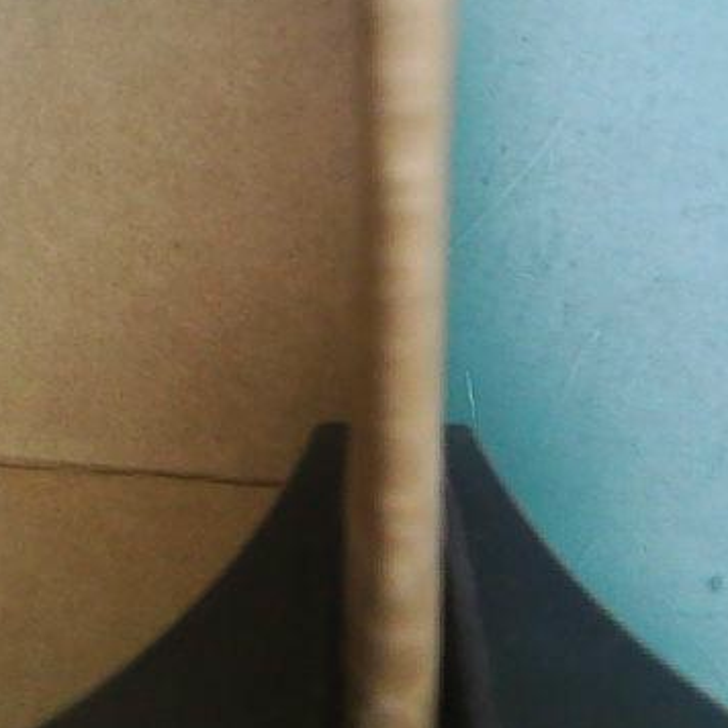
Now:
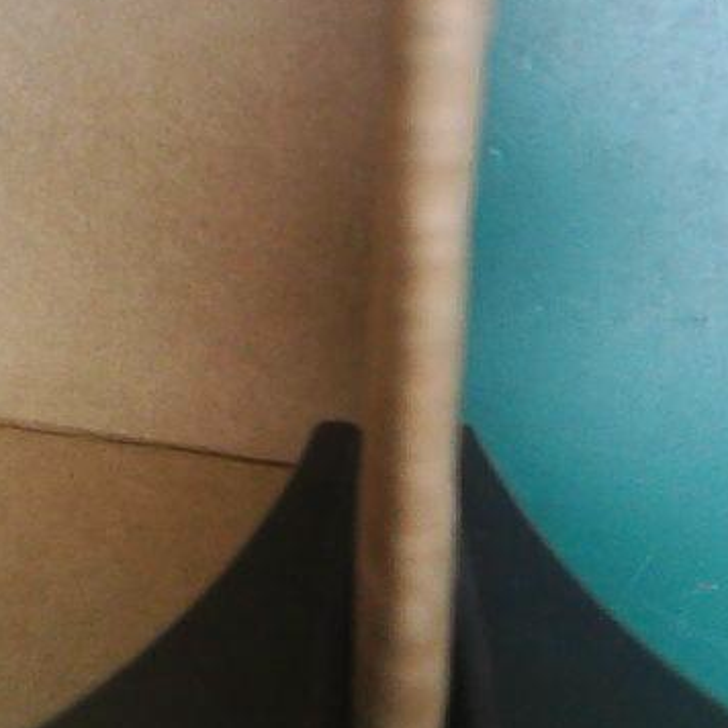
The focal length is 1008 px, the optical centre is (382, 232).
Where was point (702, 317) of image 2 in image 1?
hidden
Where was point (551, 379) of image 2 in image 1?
hidden
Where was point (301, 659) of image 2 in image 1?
on the gripper
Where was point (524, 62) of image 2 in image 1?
hidden
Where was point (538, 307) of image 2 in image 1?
hidden
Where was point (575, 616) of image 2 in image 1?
on the gripper
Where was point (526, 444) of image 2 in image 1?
hidden
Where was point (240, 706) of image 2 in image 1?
on the gripper
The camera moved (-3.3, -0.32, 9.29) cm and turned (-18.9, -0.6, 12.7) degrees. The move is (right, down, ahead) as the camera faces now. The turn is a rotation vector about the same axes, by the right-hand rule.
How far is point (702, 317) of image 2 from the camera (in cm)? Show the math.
Match in image 1: hidden, so can't triangulate
Depth by eye ≈ 18.3 cm
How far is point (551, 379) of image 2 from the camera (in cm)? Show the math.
Match in image 1: hidden, so can't triangulate
Depth by eye ≈ 18.8 cm
